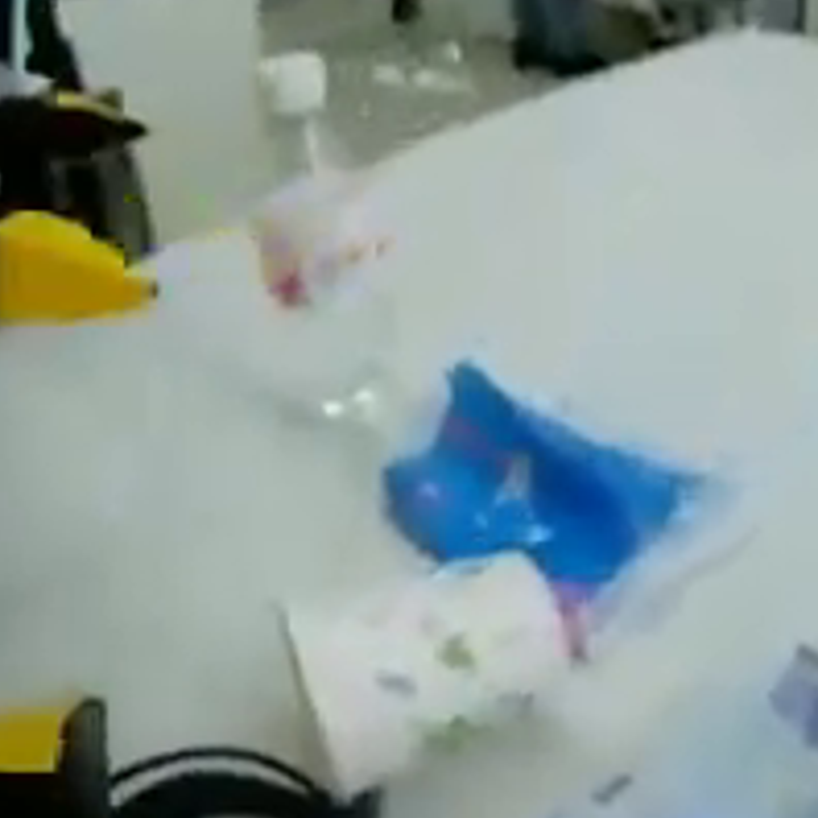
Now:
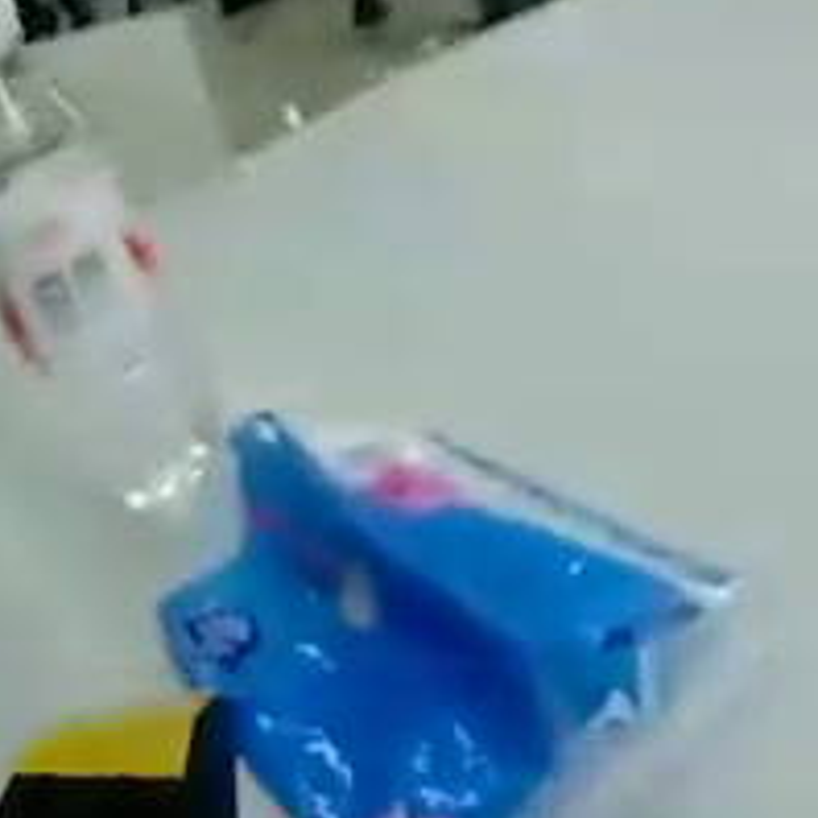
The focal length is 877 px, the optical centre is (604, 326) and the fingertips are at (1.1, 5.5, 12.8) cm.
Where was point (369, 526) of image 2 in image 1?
[544, 436]
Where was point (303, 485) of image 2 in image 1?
[499, 408]
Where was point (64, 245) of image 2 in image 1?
[342, 239]
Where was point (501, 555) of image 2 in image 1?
[615, 459]
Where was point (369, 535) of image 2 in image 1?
[543, 440]
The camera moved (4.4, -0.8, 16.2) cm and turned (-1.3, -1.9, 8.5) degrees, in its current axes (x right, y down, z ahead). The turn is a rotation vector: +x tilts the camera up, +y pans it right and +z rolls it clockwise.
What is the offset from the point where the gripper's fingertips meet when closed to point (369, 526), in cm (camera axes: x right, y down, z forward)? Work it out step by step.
Same point in image 1: (544, 436)
Lens distortion: small
Corrected for the turn = (544, 436) rotated by (1.3, 1.9, -8.5) degrees = (589, 421)
Parallax in x = 589 - 369 = 220 px
Pixels from centre = 589 - 604 = -15 px
Depth = (focal length · move right - pixels from centre · move ahead) / parallax = (877 · 4.4 - (-15) · 16.2) / 220 = (3858.8 - (-243)) / 220 = 4101.8 / 220 = 18.6 cm
Right of the camera ≈ -5.2 cm
Down from the camera ≈ 4.4 cm
Offset = (right, down, depth) - fingertips = (-5.2, 4.4, 18.6) - (1.1, 5.5, 12.8) = (-6.3, -1.1, 5.8) cm
Between the fingers? no
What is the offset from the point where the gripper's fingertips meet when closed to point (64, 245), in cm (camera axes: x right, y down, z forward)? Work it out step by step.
Same point in image 1: (342, 239)
Lens distortion: too large to triangulate
Depth by eye ≈ 21.7 cm
Right of the camera ≈ -15.5 cm
Down from the camera ≈ -2.3 cm
Offset = (right, down, depth) - fingertips = (-15.5, -2.3, 21.7) - (1.1, 5.5, 12.8) = (-16.6, -7.8, 8.9) cm
Between the fingers? no
